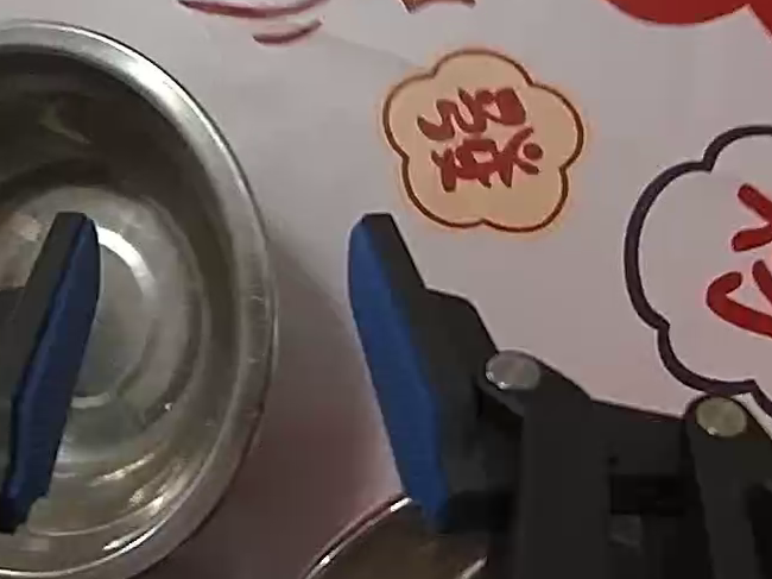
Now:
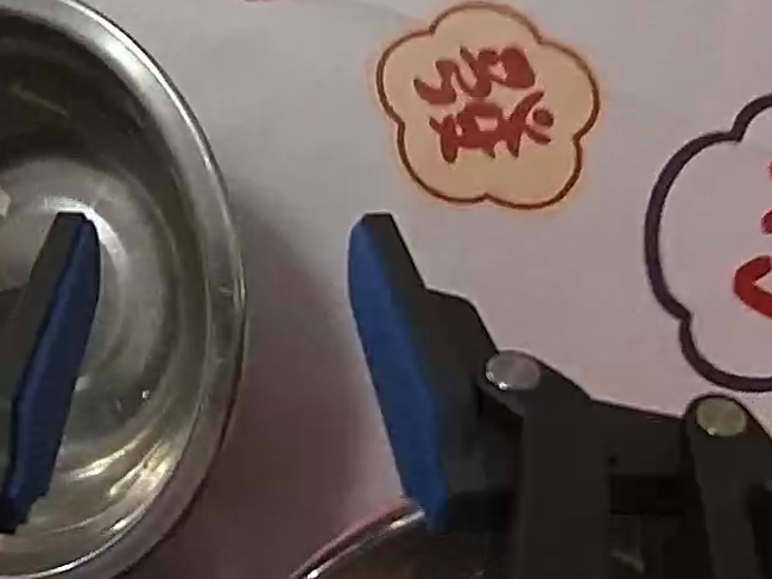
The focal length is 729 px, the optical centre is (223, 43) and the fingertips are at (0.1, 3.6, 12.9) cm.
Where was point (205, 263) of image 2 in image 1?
[237, 276]
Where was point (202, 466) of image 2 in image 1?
[229, 469]
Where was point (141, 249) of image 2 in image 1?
[166, 271]
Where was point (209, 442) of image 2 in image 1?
[236, 447]
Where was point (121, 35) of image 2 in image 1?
[161, 73]
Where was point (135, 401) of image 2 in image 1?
[159, 411]
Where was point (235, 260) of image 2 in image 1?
[267, 273]
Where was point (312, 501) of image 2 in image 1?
[326, 504]
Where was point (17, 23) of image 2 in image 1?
[56, 60]
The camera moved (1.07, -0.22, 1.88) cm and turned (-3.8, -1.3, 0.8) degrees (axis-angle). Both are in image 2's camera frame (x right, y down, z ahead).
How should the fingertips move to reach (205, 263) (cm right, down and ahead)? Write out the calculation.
Match in image 1: (237, 276)
Lens distortion: small
Corrected for the turn = (237, 276) rotated by (3.8, 1.3, -0.8) degrees = (256, 224)
Shift in x = 256 - 205 = 51 px
Pixels from centre = 256 - 223 = 33 px
Depth = (focal length × move right - pixels from centre × move ahead) / shift = (729 × 1.07 - 33 × 1.88) / 51 = (780.03 - 62.04) / 51 = 717.99 / 51 = 14.1 cm
Right of the camera ≈ -0.4 cm
Down from the camera ≈ 4.4 cm
From the fingertips = (right, down, depth) - fingertips = (-0.4, 4.4, 14.1) - (0.1, 3.6, 12.9) = (-0.5, 0.8, 1.2) cm
Between the fingers? maybe
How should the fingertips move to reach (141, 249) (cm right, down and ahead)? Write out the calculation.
Match in image 1: (166, 271)
Lens distortion: small
Corrected for the turn = (166, 271) rotated by (3.8, 1.3, -0.8) degrees = (186, 219)
Shift in x = 186 - 141 = 45 px
Pixels from centre = 186 - 223 = -37 px
Depth = (focal length × move right - pixels from centre × move ahead) / shift = (729 × 1.07 - (-37) × 1.88) / 45 = (780.03 - (-69.56)) / 45 = 849.59 / 45 = 18.9 cm
Right of the camera ≈ -2.2 cm
Down from the camera ≈ 5.5 cm
From the fingertips = (right, down, depth) - fingertips = (-2.2, 5.5, 18.9) - (0.1, 3.6, 12.9) = (-2.3, 1.9, 6.0) cm
Between the fingers? no
